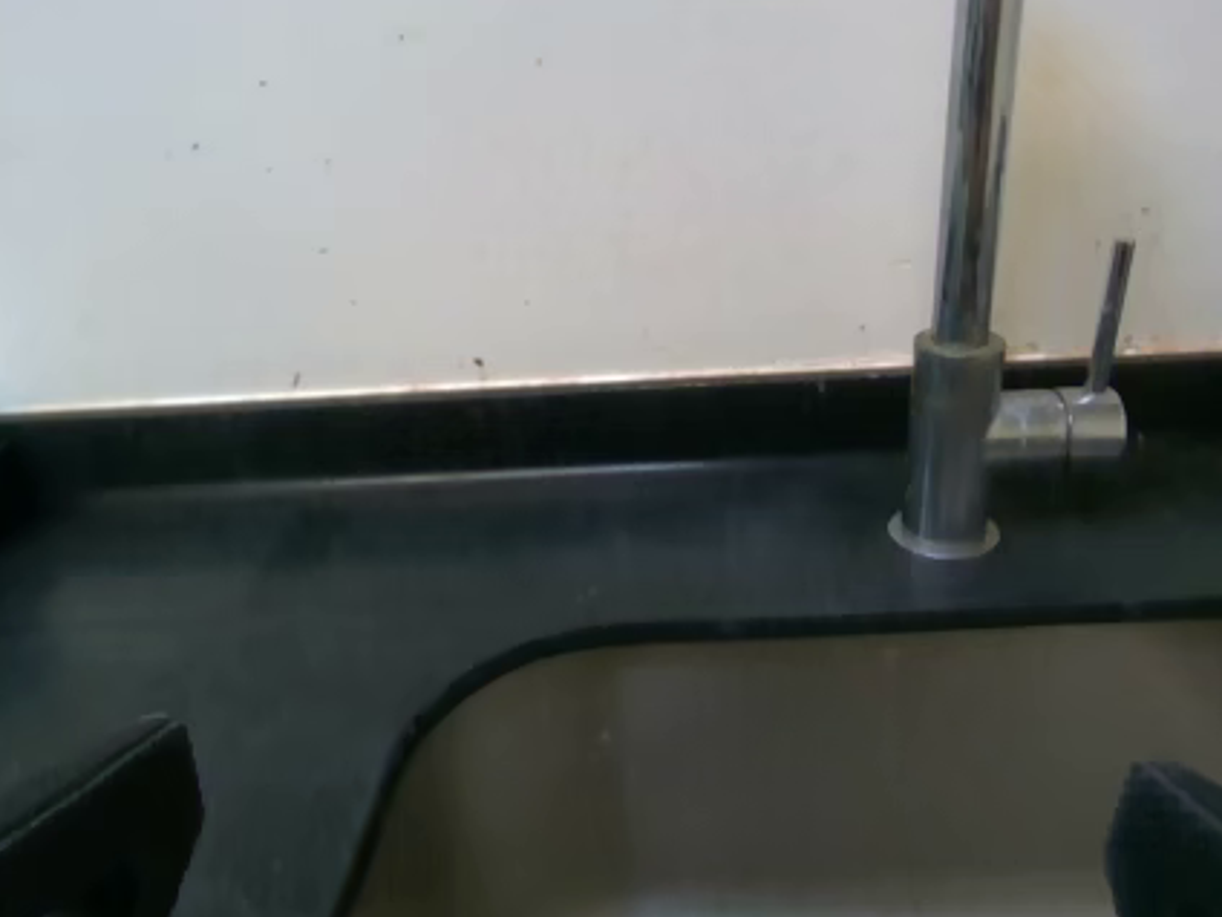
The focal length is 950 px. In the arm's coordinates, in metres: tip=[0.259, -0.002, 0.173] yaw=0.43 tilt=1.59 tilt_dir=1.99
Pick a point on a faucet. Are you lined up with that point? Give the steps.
Faucet: at (975, 249)
Where the gripper would land if lowered vertically: below the image
Gap right in the image ~ 0.119 m
Gap up in the image ~ 0.294 m
Image right, in the arm's axes = (cos(yaw), sin(yaw)) = (cos(0.43), sin(0.43)) = (0.909, 0.417)
Image up, in the arm's axes = (-sin(yaw), cos(yaw)) = (-0.417, 0.909)
Move = gap right * image right + gap up * image up = 0.119 * (0.909, 0.417) + 0.294 * (-0.417, 0.909) = (-0.014, 0.317) m
Goal = tip + move = (0.259, -0.002) + (-0.014, 0.317) = (0.245, 0.315) m
Length of the move = sqrt((-0.014)**2 + 0.317**2) = 0.317 m
Lined up (within 0.02 m)? 0.317 >= 0.02, so no
